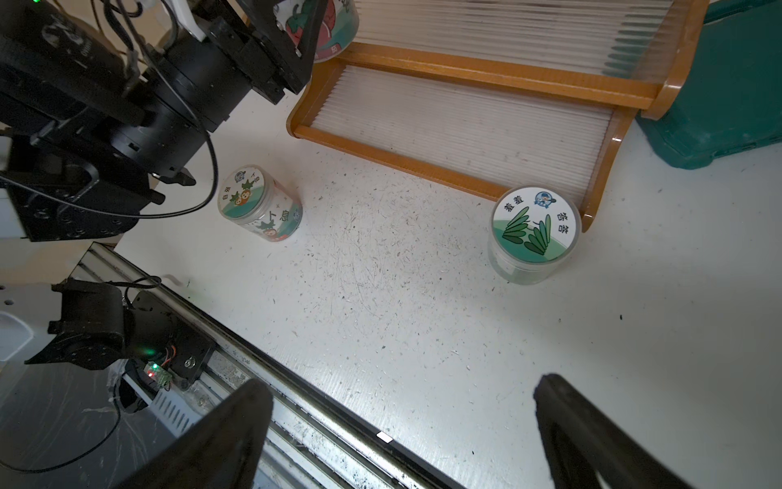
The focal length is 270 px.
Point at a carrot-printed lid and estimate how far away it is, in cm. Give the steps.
Pixel: (255, 199)
Opposite edges: (218, 204), (264, 181)
Apparent size = √((264 - 218)² + (204 - 181)²) = 51 px
True size ≈ 7.8 cm
Distance = focal length × true size / apparent size = 270 × 7.8 / 51 = 41.3 cm
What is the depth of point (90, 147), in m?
0.199
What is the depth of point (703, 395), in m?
0.264
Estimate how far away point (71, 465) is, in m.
0.410
